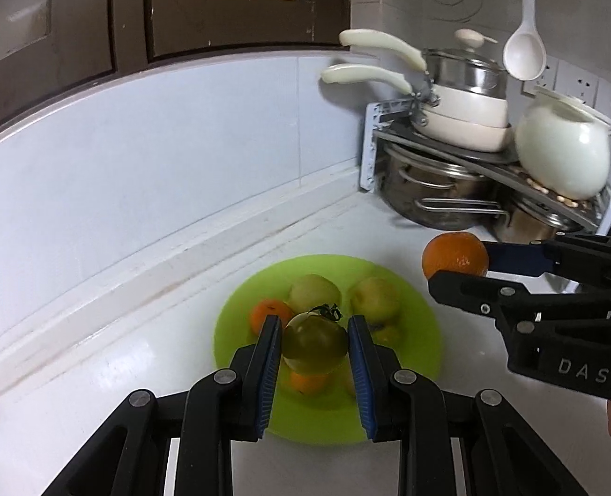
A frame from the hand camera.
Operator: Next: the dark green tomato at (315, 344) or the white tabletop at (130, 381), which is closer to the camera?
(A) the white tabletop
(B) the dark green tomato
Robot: (B) the dark green tomato
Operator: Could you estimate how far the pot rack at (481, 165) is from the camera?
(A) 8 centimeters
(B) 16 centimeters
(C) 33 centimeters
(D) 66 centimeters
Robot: (C) 33 centimeters
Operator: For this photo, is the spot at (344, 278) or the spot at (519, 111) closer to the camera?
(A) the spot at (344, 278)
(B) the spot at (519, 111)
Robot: (A) the spot at (344, 278)
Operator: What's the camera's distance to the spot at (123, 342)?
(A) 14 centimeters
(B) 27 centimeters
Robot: (B) 27 centimeters
